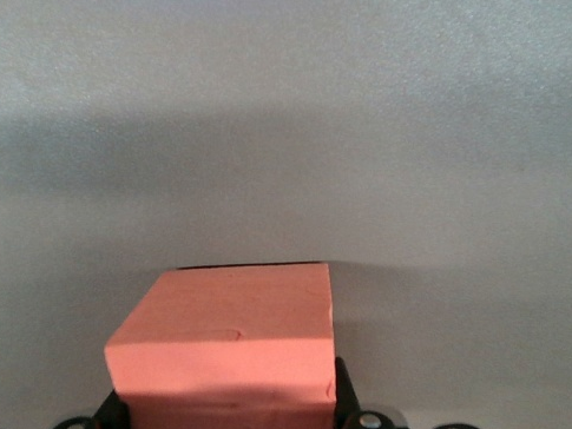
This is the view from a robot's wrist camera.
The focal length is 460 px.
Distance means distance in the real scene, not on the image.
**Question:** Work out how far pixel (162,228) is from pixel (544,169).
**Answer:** 14.0 centimeters.

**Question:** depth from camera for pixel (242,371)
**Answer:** 12.0 centimeters.

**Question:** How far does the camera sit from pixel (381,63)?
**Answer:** 15.5 centimeters.

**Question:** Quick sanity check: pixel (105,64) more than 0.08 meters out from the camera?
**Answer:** Yes.

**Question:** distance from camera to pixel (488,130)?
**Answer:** 15.9 centimeters.

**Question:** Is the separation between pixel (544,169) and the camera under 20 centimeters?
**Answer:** Yes.

